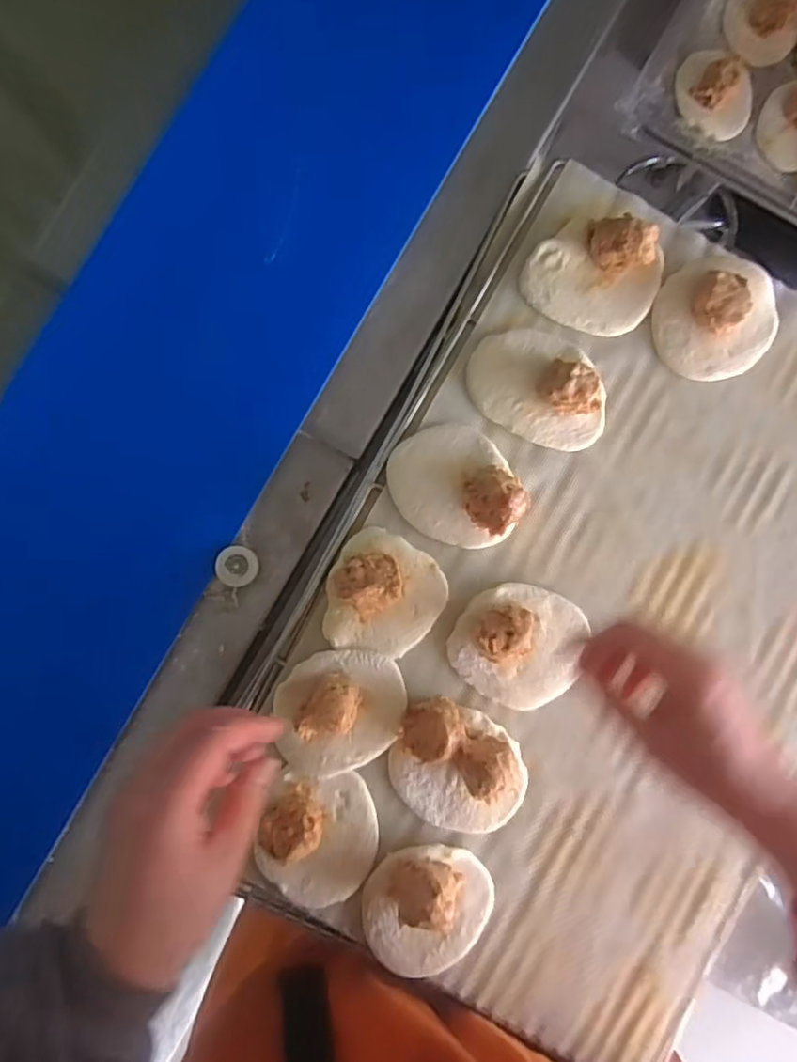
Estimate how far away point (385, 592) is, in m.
0.42
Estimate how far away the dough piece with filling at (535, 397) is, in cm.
44.8
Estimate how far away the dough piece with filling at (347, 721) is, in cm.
42.6
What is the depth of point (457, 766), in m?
0.41
